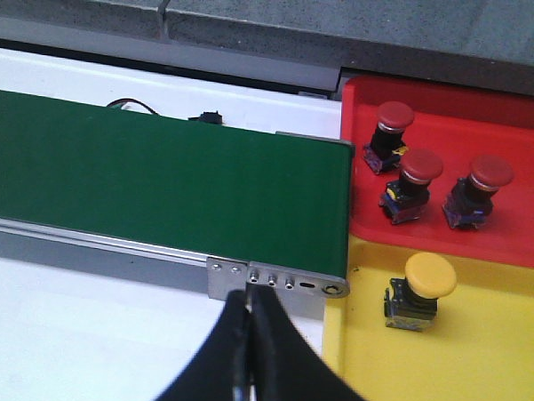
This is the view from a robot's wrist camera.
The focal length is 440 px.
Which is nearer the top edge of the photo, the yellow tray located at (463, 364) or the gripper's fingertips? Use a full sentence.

The gripper's fingertips are closer to the top edge than the yellow tray located at (463, 364).

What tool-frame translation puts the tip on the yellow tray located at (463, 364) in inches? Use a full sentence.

Along the gripper's own axes, the yellow tray located at (463, 364) is offset from the fingertips by 6.9 inches right, 7.3 inches down and 7.9 inches forward.

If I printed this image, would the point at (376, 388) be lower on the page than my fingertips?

Yes.

